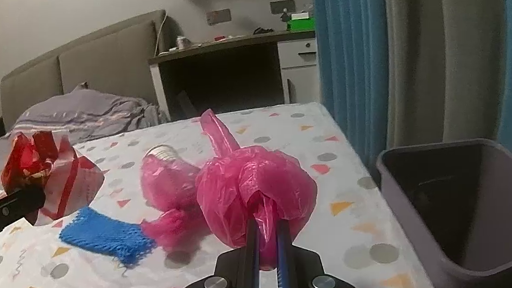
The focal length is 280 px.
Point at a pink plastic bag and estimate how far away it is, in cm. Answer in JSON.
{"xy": [257, 181], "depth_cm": 12.8}
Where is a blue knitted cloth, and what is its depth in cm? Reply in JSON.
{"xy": [93, 232], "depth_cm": 34.7}
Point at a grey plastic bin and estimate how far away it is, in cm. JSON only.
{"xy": [487, 227], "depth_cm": 36.4}
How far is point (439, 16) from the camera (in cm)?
39.3
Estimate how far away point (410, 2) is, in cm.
42.0
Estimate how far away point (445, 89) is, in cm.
43.0
